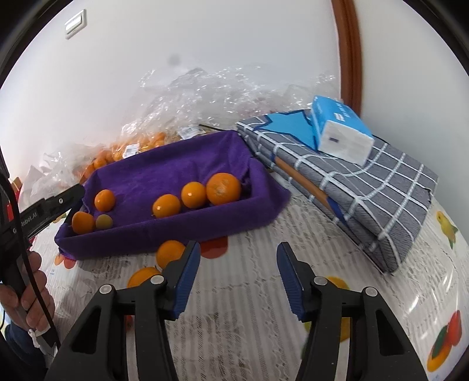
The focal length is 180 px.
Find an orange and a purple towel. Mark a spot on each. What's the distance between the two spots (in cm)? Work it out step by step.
Orange: pixel (223, 187), depth ≈ 20.1 cm
Purple towel: pixel (139, 179), depth ≈ 30.6 cm
Difference across the image ≈ 17.4 cm
Depth difference = 30.6 − 20.1 = 10.5 cm
Total distance = √(difference across the image² + depth difference²) = √(17.4² + 10.5²) = 20.3 cm
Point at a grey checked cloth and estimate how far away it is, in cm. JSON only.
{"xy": [383, 200], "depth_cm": 16.5}
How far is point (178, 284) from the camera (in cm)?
7.5
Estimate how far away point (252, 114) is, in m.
0.377
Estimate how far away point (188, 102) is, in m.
0.387
